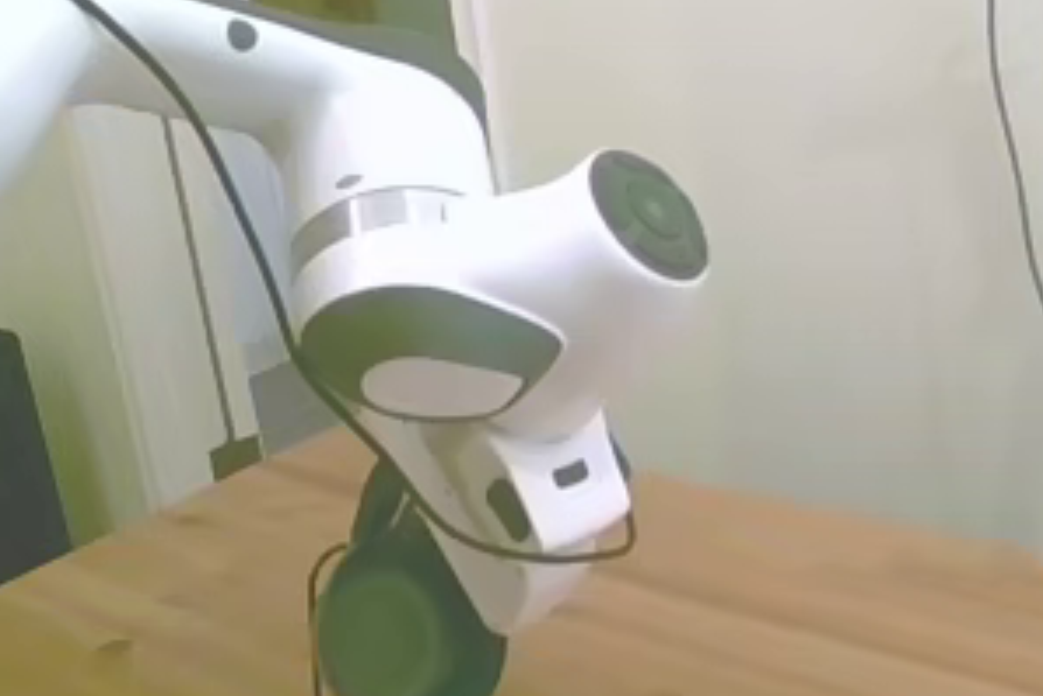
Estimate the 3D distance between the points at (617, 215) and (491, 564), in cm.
23.0
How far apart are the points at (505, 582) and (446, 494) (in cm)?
5.7
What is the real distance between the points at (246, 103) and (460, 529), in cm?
25.8
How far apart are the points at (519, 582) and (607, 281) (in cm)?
19.2
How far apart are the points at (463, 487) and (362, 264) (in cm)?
20.1
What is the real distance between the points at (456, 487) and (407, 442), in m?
0.040
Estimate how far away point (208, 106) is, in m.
0.598
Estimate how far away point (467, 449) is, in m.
0.670
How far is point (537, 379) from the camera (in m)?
0.600
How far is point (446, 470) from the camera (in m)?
0.729
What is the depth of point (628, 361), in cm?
62.1
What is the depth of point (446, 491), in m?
0.730
